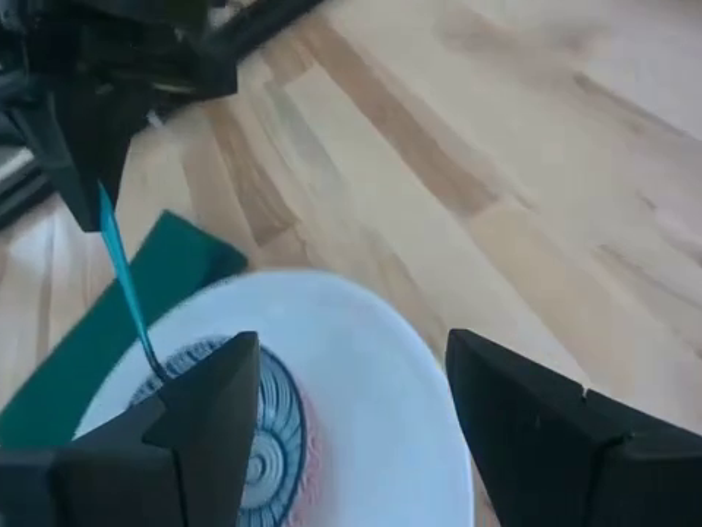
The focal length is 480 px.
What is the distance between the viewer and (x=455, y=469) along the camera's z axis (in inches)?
8.89

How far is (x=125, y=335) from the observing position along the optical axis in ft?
1.187

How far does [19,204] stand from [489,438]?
0.665 m

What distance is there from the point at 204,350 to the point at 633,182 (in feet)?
0.875

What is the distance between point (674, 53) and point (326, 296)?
0.907 feet

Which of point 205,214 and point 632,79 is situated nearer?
point 632,79

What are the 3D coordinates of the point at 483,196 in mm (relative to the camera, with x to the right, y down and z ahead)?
(87, -44, 323)

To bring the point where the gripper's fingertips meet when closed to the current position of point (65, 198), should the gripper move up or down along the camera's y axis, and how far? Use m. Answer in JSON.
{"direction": "up", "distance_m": 0.053}

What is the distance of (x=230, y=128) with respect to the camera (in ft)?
1.605

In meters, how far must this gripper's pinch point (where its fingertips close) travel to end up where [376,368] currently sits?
0.176

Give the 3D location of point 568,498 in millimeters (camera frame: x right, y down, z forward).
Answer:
(29, 32, 67)

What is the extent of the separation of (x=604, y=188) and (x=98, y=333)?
386mm

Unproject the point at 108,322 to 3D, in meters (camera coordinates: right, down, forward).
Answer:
(-0.205, 0.050, 0.381)

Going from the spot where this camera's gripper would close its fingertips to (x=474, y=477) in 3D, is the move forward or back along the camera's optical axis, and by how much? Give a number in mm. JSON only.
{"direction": "forward", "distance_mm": 124}

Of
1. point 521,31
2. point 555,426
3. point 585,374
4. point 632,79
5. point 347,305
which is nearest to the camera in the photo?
point 555,426

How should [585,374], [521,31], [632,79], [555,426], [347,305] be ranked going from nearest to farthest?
[555,426] → [585,374] → [347,305] → [632,79] → [521,31]

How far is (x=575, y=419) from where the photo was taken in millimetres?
67

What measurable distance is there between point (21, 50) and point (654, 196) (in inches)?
12.86

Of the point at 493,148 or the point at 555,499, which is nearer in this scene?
the point at 555,499

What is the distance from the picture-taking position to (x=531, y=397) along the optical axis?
74mm

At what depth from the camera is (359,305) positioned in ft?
0.958

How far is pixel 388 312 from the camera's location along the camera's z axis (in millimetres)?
276

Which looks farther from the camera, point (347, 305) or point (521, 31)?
point (521, 31)

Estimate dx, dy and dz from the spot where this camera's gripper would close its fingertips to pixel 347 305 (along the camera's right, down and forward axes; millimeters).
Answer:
(-3, 7, 189)

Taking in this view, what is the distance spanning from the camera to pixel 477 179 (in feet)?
1.093

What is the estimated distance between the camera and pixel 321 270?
1.119 ft

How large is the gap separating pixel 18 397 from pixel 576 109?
1.582 feet
